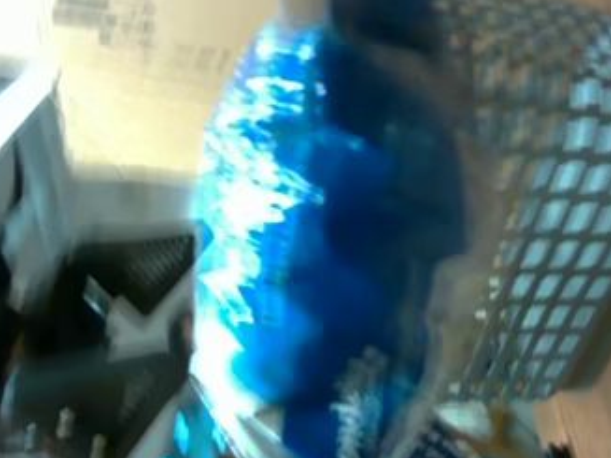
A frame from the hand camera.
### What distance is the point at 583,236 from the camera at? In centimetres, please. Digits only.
45.0

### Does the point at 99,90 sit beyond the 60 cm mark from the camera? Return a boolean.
True

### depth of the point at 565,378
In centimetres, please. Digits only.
55.6

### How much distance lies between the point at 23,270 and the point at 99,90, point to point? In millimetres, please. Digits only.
661

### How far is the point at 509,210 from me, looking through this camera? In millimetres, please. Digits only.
433

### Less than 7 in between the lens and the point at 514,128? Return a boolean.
False

